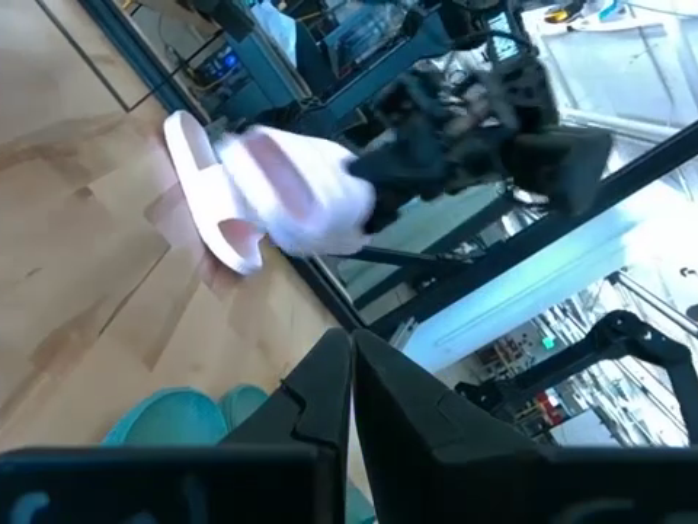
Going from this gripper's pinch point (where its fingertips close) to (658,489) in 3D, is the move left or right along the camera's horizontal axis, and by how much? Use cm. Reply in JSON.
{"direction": "right", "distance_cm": 2.3}

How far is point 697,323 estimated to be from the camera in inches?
159.29

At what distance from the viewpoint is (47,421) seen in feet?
0.702

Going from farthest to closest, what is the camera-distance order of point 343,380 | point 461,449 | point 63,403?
point 63,403 > point 343,380 > point 461,449

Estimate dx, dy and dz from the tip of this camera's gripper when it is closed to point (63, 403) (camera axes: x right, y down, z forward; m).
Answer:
(-0.147, 0.053, 0.118)

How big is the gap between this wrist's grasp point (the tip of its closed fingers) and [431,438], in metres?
0.050

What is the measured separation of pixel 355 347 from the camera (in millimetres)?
95

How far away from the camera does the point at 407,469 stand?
0.218ft

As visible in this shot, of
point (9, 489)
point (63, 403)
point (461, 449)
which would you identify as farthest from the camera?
point (63, 403)

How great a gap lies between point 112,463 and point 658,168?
82.9cm

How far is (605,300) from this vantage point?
171.40 inches

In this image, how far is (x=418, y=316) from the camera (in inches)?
32.33

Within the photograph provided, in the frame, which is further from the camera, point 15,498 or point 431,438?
point 431,438

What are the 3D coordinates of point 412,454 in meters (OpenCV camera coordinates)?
(0.009, 0.026, 0.065)

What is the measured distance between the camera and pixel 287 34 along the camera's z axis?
4.109 ft

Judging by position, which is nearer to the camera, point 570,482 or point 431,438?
point 570,482

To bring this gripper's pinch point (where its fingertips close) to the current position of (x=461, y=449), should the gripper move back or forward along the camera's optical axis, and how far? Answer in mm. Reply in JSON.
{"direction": "back", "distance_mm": 53}

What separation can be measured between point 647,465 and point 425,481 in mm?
30

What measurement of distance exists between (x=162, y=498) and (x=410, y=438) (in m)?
0.039

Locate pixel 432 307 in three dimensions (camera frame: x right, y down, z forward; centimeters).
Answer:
(13.9, 7.8, 81.5)

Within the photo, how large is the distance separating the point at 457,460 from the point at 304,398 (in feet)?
0.082

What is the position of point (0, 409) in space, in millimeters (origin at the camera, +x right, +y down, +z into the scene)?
(-157, 67, 197)

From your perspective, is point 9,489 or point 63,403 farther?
point 63,403

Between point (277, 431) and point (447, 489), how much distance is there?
0.022 meters

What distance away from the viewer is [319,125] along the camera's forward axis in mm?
675

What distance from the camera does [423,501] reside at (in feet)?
0.200
